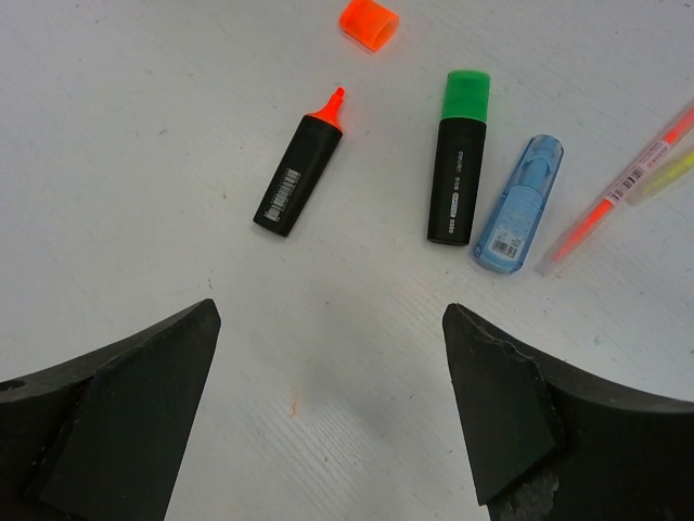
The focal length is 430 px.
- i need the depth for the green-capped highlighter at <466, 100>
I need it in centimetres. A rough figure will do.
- Looks like 25 centimetres.
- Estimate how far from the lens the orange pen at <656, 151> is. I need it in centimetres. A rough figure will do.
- Close to 24 centimetres.
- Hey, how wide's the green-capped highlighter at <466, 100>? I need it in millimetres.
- 26 millimetres, roughly.
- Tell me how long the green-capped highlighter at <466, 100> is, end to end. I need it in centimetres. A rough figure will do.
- Around 11 centimetres, longest side.
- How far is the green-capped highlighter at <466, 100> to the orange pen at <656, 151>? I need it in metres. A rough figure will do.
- It comes to 0.11 metres.
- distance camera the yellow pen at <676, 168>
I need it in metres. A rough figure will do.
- Depth: 0.24 metres.
